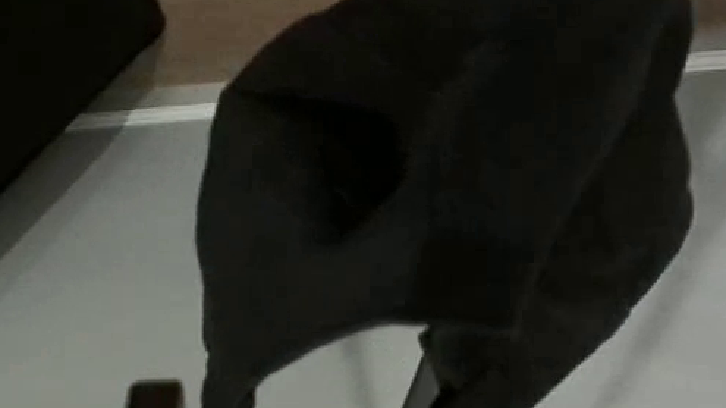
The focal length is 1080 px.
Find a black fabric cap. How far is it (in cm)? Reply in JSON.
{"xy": [496, 162], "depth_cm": 26.0}
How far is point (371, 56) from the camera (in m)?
0.339
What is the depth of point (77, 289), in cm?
120.4
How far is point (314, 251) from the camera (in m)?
0.258
